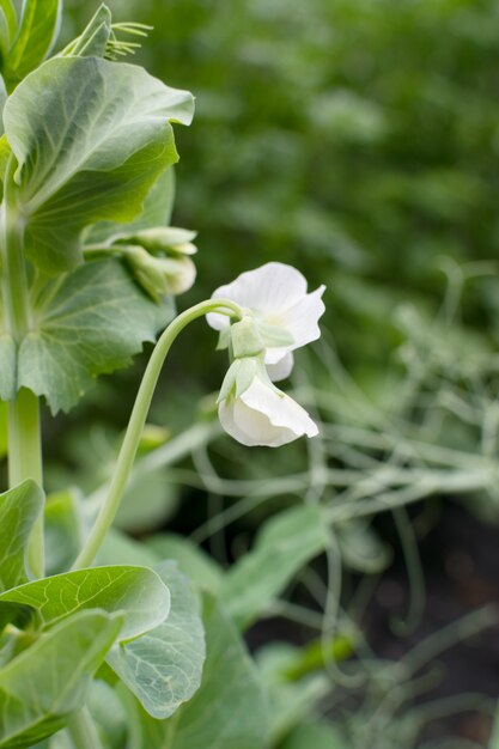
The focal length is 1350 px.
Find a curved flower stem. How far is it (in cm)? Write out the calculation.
Pixel: (140, 421)
Opposite edges: (75, 567), (207, 299)
Apparent span = sqrt((207 - 75)**2 + (567 - 299)**2) = 299 px
Actual span ~ 7.4 cm
Depth = focal length * actual span / apparent span = 1350 * 7.4 / 299 = 33.4 cm
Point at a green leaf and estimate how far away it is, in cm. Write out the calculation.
Pixel: (85, 332)
Opposite edges: (18, 387), (134, 284)
Apparent span = sqrt((134 - 18)**2 + (387 - 284)**2) = 155 px
Actual span ~ 4.4 cm
Depth = focal length * actual span / apparent span = 1350 * 4.4 / 155 = 38.3 cm
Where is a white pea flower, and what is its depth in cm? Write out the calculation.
Pixel: (257, 396)
Opposite edges: (231, 327), (277, 446)
Apparent span = sqrt((277 - 231)**2 + (446 - 327)**2) = 128 px
Actual span ~ 3.1 cm
Depth = focal length * actual span / apparent span = 1350 * 3.1 / 128 = 32.7 cm
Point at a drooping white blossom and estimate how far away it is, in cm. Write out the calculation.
Pixel: (275, 311)
Opposite edges: (247, 272), (300, 346)
Apparent span = sqrt((300 - 247)**2 + (346 - 272)**2) = 91 px
Actual span ~ 2.3 cm
Depth = focal length * actual span / apparent span = 1350 * 2.3 / 91 = 34.1 cm
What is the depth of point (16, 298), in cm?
35.8
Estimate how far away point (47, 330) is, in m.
0.38
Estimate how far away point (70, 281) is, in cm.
38.4
